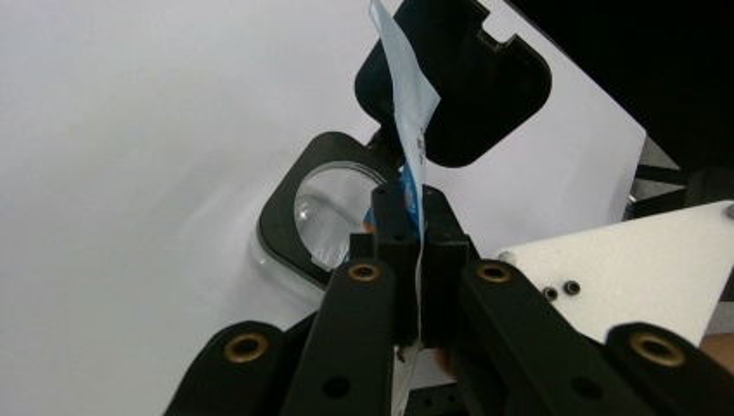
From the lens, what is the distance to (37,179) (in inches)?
8.29

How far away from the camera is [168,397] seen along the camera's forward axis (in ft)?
0.679

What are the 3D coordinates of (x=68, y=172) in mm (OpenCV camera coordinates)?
(-174, -21, 217)

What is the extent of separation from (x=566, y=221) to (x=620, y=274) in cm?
27.5

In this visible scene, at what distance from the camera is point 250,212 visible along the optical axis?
25.0 centimetres

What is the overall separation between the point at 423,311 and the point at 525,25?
1.414 feet

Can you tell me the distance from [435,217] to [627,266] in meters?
0.063

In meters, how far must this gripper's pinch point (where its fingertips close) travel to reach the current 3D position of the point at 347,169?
0.099

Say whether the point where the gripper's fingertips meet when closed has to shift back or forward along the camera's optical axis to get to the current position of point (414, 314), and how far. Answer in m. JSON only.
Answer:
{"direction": "back", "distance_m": 0.026}

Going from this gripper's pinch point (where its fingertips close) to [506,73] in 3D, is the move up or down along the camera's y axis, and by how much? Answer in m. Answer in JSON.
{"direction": "up", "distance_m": 0.064}

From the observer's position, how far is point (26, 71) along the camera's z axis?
0.731 ft

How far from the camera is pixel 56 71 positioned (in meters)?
0.229

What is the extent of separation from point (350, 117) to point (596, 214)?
26.9 centimetres

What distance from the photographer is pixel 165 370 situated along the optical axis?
20.9 centimetres

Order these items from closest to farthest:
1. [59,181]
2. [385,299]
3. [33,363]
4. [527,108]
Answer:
[385,299] < [527,108] < [33,363] < [59,181]

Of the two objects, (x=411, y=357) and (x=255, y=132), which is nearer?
(x=411, y=357)

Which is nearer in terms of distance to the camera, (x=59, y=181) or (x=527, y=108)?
(x=527, y=108)

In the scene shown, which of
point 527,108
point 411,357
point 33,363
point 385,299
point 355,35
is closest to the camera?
point 385,299

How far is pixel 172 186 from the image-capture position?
236 mm

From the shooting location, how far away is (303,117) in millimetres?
284

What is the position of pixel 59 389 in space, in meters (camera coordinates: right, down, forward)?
(-0.157, 0.092, 0.190)

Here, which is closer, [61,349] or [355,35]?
[61,349]

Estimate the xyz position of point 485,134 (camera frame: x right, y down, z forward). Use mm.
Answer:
(56, -35, 178)

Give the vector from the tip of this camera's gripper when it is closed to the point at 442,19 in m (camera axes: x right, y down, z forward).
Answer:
(0.021, -0.084, 0.039)

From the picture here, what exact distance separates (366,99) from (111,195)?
6.38 inches

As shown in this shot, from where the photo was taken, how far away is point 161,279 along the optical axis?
0.220 meters

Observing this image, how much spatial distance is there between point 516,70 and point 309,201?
0.161 m
